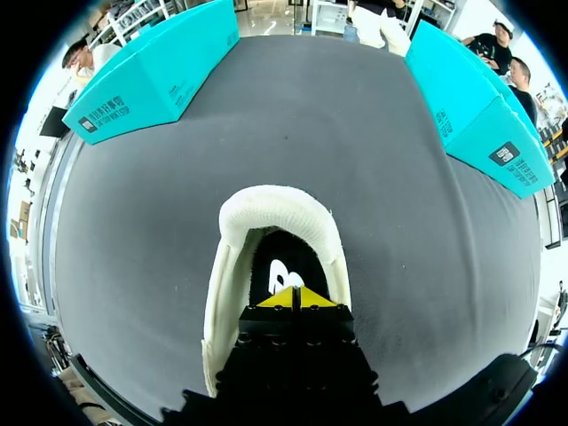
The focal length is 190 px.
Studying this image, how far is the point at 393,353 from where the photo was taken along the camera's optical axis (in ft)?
0.47

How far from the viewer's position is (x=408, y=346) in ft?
0.48

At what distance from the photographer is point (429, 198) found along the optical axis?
18.6 centimetres

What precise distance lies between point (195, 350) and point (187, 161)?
22.1 cm

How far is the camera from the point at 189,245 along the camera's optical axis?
0.558ft

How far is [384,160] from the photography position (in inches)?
7.71

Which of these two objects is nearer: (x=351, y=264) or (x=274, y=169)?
(x=351, y=264)

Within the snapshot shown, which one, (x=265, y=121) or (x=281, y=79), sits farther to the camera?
(x=281, y=79)

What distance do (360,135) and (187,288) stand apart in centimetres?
26.3

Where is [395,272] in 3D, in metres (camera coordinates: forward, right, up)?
(0.166, 0.099, -0.055)

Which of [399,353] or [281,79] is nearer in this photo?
[399,353]

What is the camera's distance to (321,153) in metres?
0.20

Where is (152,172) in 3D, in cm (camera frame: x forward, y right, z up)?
(19.0, -19.8, 6.2)

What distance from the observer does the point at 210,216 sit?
0.583ft

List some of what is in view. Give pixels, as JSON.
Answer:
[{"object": "dark insole", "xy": [281, 265]}, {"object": "shoe", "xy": [274, 209]}]

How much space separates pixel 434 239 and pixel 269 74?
332 millimetres

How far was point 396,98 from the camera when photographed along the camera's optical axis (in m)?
0.23

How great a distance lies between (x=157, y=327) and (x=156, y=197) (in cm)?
16.1
